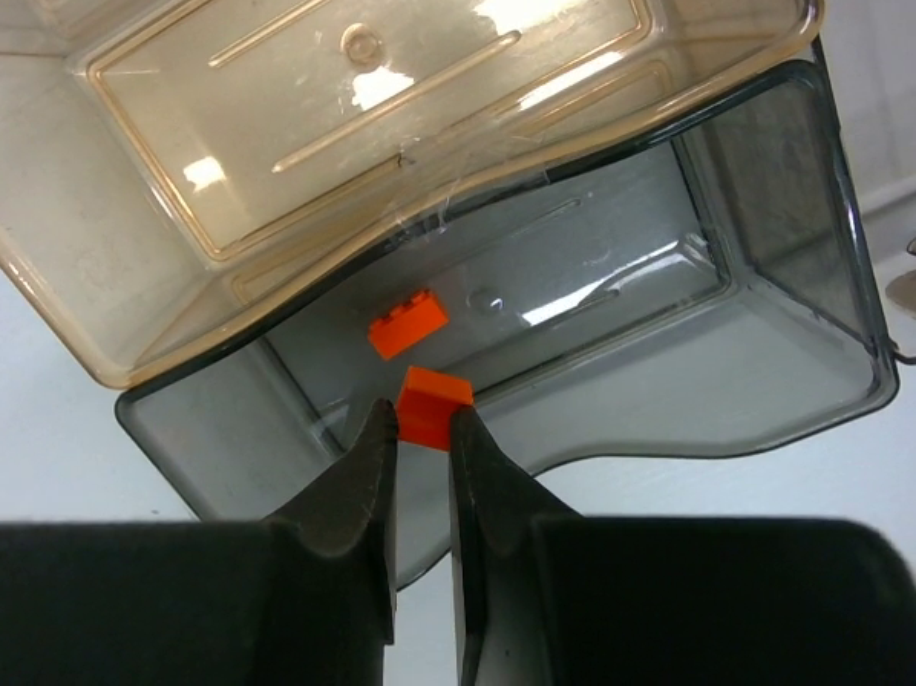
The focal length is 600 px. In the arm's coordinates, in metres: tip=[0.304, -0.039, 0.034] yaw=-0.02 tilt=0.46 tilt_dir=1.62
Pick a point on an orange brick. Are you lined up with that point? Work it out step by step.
Orange brick: pixel (431, 395)
Where the gripper would land: (425, 417)
Offset right in the picture: about 0.002 m
Offset up in the picture: about 0.010 m
Picture right, in the arm's axes = (cos(yaw), sin(yaw)) = (cos(-0.02), sin(-0.02)) = (1.000, -0.020)
Picture up, in the arm's axes = (-sin(yaw), cos(yaw)) = (0.020, 1.000)
Move = offset right * picture right + offset up * picture up = 0.002 * (1.000, -0.020) + 0.010 * (0.020, 1.000) = (0.002, 0.010) m
New position = tip + move = (0.304, -0.039) + (0.002, 0.010) = (0.306, -0.029) m
Length of the move = sqrt(0.002^2 + 0.010^2) = 0.010 m
Lined up (within 0.02 m)? 0.010 < 0.02, so yes
